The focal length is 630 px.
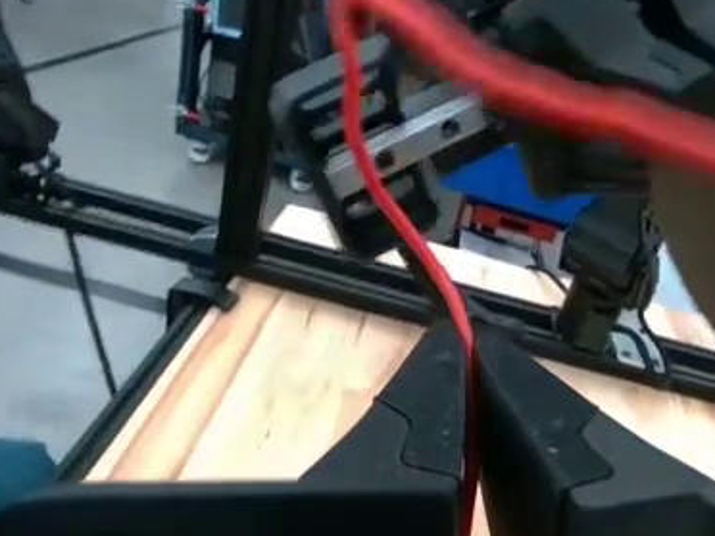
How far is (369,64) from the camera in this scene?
15.4 centimetres

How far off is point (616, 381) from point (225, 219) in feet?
1.364

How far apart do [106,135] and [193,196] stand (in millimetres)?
593

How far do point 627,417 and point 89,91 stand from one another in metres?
3.018

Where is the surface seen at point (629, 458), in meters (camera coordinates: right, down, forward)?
(0.028, 0.019, 0.062)

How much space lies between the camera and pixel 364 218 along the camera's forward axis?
0.177m

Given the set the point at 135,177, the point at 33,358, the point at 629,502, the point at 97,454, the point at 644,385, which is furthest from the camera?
the point at 135,177

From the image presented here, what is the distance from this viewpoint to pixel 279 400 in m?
0.502

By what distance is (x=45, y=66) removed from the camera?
3.147m

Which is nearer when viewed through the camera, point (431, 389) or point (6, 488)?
point (431, 389)

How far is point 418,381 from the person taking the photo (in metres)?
0.081

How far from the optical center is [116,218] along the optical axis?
0.670 meters

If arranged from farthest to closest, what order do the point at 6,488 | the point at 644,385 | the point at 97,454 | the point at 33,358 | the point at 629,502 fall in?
the point at 33,358 → the point at 644,385 → the point at 6,488 → the point at 97,454 → the point at 629,502

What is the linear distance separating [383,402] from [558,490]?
23 millimetres

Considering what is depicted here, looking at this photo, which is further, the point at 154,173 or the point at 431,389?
the point at 154,173

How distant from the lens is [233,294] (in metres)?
0.599

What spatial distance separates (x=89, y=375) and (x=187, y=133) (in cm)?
128.4

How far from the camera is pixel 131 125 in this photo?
274.3 centimetres

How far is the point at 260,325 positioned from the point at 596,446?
20.78 inches

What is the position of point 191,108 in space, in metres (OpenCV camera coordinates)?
(-0.661, -0.642, 2.532)

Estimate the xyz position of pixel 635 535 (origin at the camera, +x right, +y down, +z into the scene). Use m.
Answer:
(0.021, 0.020, 0.046)

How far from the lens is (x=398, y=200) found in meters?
0.179

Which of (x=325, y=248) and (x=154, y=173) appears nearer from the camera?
(x=325, y=248)
